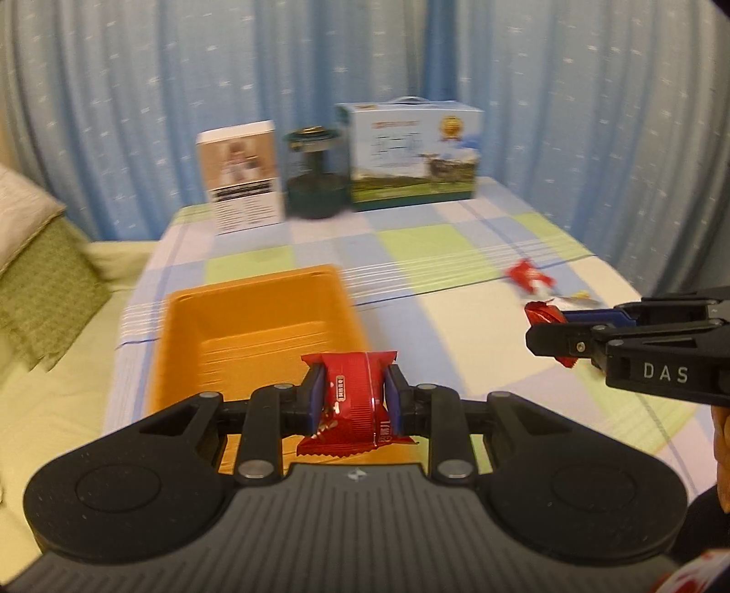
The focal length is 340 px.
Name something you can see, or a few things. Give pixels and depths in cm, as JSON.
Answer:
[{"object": "orange tray", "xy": [256, 315], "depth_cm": 40.5}, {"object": "dark green jar", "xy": [313, 176], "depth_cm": 62.3}, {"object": "small red candy", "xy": [541, 314], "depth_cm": 19.0}, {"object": "white carton", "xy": [240, 176], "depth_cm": 56.1}, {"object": "milk box", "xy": [413, 155], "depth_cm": 62.3}, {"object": "checked table", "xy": [424, 247], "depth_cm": 56.0}]

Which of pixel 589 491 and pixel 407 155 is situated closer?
pixel 589 491

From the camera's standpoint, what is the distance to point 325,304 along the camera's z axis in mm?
410

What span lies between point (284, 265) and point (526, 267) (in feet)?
1.217

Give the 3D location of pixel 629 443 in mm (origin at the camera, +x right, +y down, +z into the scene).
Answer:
(303, 172, 257)

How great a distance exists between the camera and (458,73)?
0.682m

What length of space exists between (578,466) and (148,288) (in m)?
0.578

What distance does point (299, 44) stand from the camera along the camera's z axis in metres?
0.687

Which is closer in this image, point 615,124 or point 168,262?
point 168,262

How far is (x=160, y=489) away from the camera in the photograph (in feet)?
0.158

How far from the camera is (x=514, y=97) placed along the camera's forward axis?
0.727 meters

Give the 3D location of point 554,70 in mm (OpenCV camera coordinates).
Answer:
(527, -583, 656)

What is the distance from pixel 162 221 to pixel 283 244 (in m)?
0.750

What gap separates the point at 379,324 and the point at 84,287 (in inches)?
41.02

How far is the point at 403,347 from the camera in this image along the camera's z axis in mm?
395

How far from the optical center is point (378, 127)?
0.575m

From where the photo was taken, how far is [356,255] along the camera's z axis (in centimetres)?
54.5

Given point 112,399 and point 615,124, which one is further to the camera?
point 615,124
